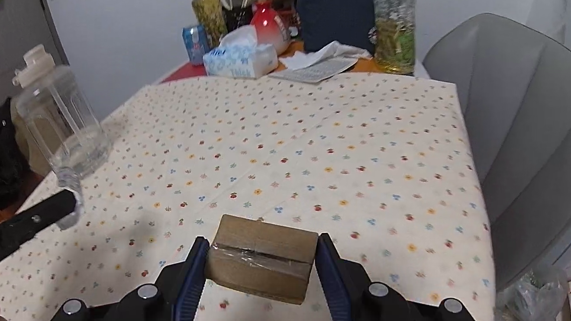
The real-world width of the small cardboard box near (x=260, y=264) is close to 1.8 inches.
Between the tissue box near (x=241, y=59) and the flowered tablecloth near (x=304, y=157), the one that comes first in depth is the flowered tablecloth.
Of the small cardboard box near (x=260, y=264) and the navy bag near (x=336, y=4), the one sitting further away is the navy bag.
